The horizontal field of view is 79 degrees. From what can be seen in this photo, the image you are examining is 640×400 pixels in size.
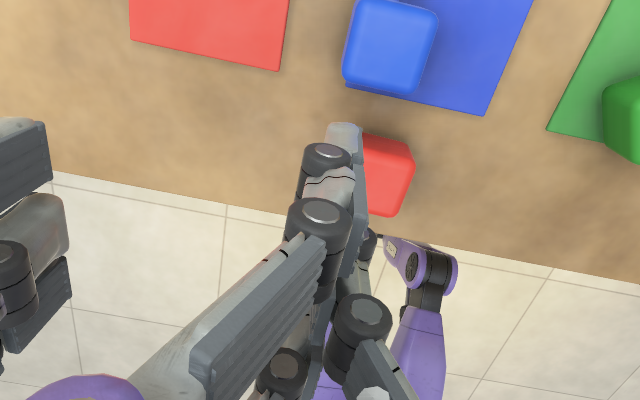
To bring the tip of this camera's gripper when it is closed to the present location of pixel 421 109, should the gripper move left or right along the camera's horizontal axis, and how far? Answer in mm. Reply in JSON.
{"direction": "right", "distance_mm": 75}

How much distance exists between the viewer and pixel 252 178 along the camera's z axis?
1.108ft

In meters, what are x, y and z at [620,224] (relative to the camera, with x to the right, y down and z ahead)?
(0.265, 0.022, 0.345)

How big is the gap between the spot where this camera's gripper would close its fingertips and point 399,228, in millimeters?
215

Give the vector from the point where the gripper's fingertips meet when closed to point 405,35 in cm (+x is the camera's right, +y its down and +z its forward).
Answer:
(4.8, -10.9, 8.1)

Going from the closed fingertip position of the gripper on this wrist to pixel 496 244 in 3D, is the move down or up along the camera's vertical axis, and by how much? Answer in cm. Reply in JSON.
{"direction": "down", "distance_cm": 3.1}

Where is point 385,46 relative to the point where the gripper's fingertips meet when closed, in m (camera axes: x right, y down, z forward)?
(0.036, -0.104, 0.084)

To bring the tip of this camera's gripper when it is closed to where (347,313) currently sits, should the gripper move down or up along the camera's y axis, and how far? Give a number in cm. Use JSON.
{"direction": "down", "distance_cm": 1.9}

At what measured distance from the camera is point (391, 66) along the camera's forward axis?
0.244 m

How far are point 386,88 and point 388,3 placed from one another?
4.9cm

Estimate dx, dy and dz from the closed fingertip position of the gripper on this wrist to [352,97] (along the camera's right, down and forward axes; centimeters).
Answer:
(2.1, -8.8, 14.5)

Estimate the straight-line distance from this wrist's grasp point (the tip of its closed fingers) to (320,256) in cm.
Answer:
7.6

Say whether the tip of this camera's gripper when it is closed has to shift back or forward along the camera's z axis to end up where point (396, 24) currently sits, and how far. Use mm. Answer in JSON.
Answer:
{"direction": "forward", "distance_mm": 78}

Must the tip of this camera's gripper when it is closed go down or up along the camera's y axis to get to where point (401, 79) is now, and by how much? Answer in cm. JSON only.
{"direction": "up", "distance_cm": 8.6}

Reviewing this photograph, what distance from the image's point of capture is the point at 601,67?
278mm

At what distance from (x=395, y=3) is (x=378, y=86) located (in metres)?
0.048

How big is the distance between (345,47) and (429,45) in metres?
0.053

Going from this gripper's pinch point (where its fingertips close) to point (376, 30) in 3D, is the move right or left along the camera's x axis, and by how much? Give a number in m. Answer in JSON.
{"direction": "right", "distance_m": 0.030}

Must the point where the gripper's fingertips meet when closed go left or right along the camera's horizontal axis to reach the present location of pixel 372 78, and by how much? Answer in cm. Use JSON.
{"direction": "right", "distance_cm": 3.0}

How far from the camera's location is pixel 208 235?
4.652 ft
